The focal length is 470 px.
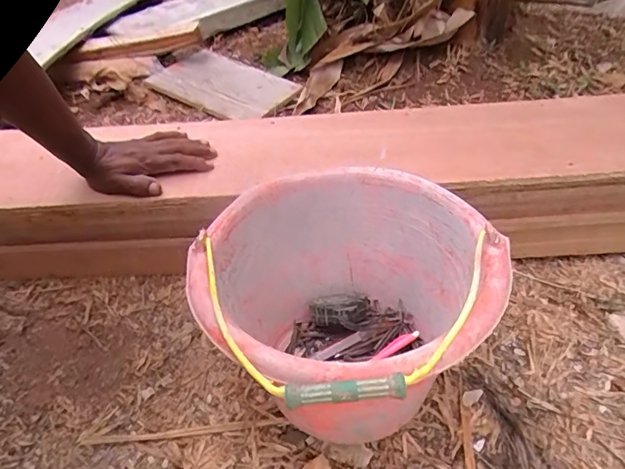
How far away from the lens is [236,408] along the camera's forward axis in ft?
1.749

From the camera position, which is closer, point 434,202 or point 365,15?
point 434,202

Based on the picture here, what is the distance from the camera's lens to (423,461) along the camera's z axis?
477mm

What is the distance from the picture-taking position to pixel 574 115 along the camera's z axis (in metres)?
0.686

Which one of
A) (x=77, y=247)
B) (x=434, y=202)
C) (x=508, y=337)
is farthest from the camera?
(x=77, y=247)

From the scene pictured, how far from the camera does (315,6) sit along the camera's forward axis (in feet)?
3.449

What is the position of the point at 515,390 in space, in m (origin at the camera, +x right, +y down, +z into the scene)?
(0.229, 0.176, 0.525)

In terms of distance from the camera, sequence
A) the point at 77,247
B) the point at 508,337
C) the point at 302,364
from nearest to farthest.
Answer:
the point at 302,364 → the point at 508,337 → the point at 77,247

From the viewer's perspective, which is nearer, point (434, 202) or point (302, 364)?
point (302, 364)

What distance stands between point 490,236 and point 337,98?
2.167 feet

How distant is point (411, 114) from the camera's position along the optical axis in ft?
2.360

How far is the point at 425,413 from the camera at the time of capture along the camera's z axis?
0.517 m

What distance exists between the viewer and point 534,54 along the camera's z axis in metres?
1.097

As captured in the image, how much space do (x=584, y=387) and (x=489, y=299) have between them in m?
0.270

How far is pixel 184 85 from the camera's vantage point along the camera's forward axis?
1070 mm

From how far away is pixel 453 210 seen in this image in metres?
0.487

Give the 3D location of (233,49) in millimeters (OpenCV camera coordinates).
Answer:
(-220, -516, 1298)

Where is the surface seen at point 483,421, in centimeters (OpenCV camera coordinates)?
(18.6, 20.3, 50.6)

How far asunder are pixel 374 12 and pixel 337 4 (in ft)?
0.525

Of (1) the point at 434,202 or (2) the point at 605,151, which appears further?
(2) the point at 605,151

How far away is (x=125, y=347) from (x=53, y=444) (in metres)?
0.130

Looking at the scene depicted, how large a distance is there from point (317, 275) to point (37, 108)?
15.37 inches

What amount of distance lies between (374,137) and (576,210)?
28.7 cm
